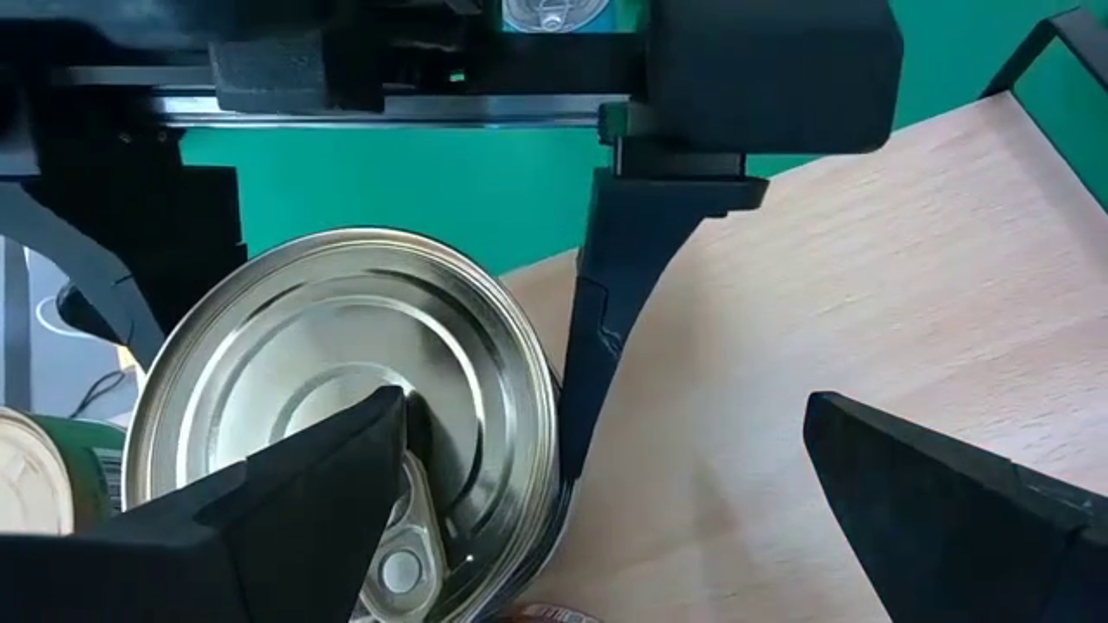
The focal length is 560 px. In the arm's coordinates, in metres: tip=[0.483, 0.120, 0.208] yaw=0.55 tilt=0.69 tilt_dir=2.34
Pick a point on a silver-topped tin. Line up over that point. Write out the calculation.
Silver-topped tin: at (295, 355)
Spot straight below the gripper: (635, 453)
Error right in the picture ~ -0.065 m
Error up in the picture ~ 0.014 m
Picture right, in the arm's axes = (cos(yaw), sin(yaw)) = (cos(0.55), sin(0.55)) = (0.853, 0.523)
Picture up, in the arm's axes = (-sin(yaw), cos(yaw)) = (-0.523, 0.853)
Move = error right * picture right + error up * picture up = -0.065 * (0.853, 0.523) + 0.014 * (-0.523, 0.853) = (-0.063, -0.022) m
Goal = tip + move = (0.483, 0.120) + (-0.063, -0.022) = (0.420, 0.098) m
Length of the move = sqrt((-0.063)**2 + (-0.022)**2) = 0.067 m
Lined up already (within 0.02 m)? 0.067 >= 0.02, so no
